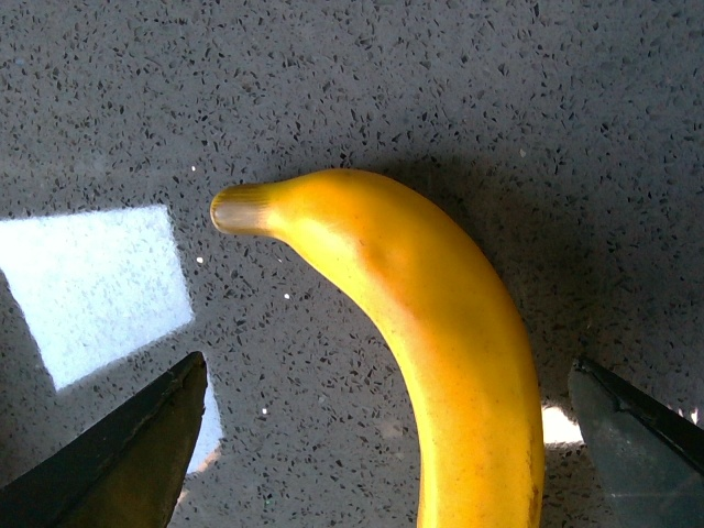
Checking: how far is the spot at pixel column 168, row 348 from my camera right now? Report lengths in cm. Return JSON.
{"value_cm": 18.5}
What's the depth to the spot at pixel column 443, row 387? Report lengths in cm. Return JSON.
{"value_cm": 12.2}
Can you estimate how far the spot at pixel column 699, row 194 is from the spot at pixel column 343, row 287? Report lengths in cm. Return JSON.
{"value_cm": 11.3}
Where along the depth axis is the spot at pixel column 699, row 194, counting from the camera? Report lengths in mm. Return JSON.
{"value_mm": 134}
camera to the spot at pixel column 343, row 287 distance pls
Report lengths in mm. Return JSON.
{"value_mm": 133}
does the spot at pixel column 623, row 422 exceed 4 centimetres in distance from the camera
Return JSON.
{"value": true}
